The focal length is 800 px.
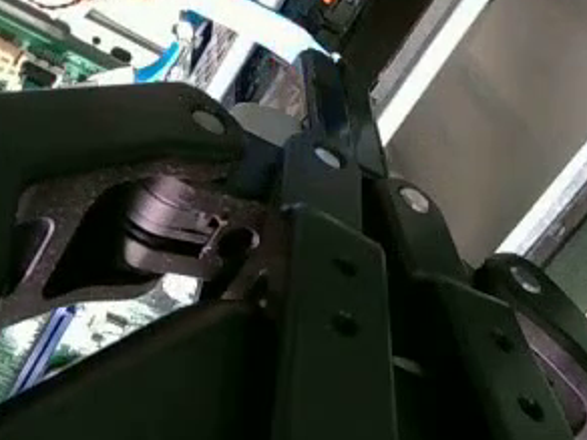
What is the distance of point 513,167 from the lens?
247 millimetres

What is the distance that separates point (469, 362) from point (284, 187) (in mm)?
36

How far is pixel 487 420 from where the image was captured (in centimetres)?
8.5

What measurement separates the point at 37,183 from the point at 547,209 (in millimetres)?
136

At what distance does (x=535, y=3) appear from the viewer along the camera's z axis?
0.904ft

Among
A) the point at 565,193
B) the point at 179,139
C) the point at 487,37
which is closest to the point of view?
the point at 179,139

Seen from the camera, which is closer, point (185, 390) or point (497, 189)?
point (185, 390)

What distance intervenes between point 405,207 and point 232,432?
2.34 inches

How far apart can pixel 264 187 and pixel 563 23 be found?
0.555 feet

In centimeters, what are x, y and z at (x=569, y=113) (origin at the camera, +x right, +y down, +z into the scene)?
(7.9, -3.1, 22.9)

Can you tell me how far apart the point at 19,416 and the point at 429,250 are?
0.223 ft

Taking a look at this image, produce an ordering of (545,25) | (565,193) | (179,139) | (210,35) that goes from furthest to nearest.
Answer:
(545,25)
(210,35)
(565,193)
(179,139)

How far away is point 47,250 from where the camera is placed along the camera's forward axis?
0.325 ft

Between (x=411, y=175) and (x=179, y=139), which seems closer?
(x=179, y=139)

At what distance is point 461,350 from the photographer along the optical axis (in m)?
0.094

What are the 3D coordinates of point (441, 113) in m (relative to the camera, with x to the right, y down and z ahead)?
(0.058, -0.042, 0.314)

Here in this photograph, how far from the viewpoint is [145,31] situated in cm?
32.0

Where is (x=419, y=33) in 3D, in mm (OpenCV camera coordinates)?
(29, -43, 179)

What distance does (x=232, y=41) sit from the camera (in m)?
0.193

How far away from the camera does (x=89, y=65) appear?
319mm

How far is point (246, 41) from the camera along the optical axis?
0.182 meters

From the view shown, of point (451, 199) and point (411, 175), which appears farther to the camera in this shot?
point (411, 175)

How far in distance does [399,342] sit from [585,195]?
0.315 feet
